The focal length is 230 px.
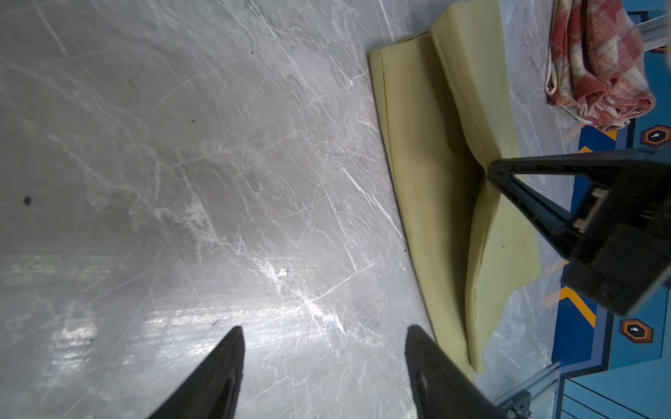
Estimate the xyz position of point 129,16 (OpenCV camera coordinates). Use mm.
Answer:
(-101, -91, 120)

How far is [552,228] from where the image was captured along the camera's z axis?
163 millimetres

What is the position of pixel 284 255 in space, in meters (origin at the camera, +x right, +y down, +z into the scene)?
(-0.032, 0.035, 0.174)

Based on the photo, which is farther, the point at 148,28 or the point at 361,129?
the point at 361,129

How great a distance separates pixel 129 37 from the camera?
0.121m

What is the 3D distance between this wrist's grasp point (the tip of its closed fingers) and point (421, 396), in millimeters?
38

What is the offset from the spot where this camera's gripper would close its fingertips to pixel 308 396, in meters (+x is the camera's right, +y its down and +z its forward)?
(-0.015, 0.097, 0.099)

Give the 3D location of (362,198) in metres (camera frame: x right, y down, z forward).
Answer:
(0.032, -0.006, 0.210)

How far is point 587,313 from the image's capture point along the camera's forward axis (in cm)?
55.1

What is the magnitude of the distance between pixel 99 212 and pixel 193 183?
44 millimetres

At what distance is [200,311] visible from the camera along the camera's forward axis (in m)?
0.146

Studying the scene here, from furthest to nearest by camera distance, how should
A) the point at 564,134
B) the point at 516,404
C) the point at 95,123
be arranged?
the point at 564,134 > the point at 516,404 > the point at 95,123

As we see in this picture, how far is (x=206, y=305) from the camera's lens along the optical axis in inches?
5.82

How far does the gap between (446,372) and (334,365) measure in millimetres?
164

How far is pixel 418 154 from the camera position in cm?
23.3

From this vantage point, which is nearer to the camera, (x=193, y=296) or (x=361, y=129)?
(x=193, y=296)

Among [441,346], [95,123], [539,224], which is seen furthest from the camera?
[441,346]

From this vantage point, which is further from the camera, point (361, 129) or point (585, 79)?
point (585, 79)

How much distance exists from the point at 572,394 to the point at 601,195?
0.736 metres

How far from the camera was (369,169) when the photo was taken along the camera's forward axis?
0.693 ft

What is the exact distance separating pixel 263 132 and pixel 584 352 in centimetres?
83.8

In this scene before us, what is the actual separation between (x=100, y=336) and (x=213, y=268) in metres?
0.059

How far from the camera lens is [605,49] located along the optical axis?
1.236 ft

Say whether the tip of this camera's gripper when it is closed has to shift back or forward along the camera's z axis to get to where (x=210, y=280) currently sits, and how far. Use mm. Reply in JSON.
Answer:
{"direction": "forward", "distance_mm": 54}

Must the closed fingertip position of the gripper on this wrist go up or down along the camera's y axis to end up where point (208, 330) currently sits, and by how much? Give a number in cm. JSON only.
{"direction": "down", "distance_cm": 2.4}

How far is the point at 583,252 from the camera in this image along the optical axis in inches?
5.53

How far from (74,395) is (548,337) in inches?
29.89
